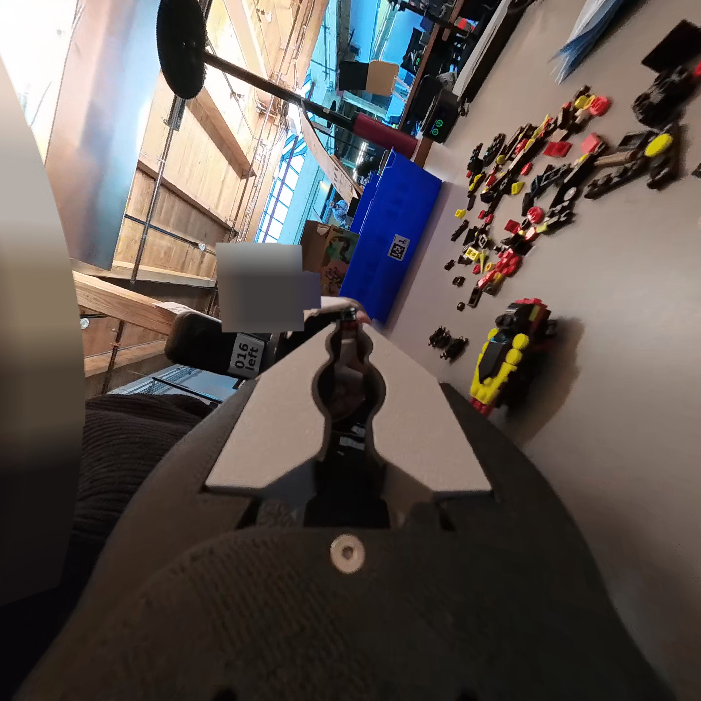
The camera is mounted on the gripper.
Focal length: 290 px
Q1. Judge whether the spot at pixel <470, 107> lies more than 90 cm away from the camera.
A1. Nope.

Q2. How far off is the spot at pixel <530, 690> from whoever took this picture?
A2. About 3.7 cm.

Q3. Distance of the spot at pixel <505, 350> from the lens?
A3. About 15.1 cm.

